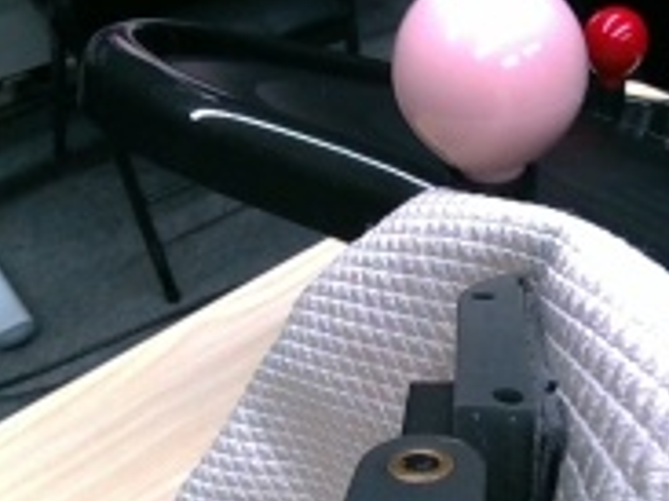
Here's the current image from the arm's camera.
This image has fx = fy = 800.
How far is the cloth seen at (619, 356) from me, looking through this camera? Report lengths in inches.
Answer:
3.2
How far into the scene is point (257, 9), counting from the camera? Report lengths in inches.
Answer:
51.4
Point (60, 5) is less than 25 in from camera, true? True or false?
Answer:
False
